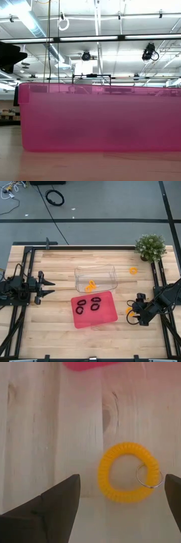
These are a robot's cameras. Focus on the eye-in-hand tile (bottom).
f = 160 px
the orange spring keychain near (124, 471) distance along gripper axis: 3.6 centimeters
